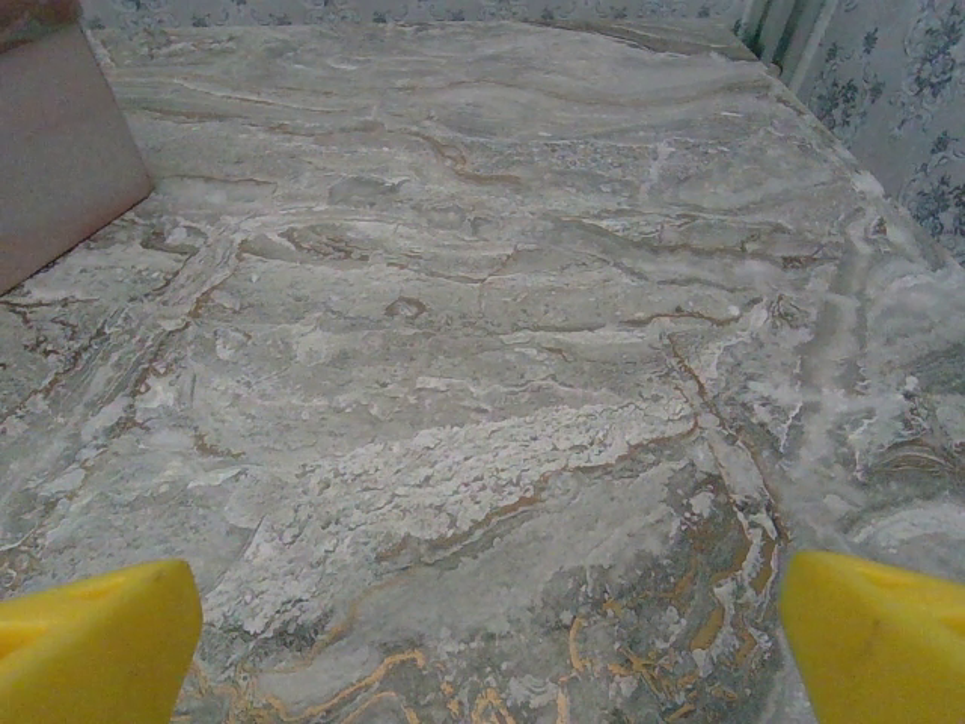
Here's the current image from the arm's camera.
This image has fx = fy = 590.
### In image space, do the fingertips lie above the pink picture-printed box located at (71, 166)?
No.

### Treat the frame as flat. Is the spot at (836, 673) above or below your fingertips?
Below.

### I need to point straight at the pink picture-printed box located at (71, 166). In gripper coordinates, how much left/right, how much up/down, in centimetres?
Left by 15.8 cm, up by 4.5 cm.

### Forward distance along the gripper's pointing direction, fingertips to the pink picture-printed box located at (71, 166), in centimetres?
Approximately 16.5 cm.

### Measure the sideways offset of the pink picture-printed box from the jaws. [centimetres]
Left by 15.8 cm.

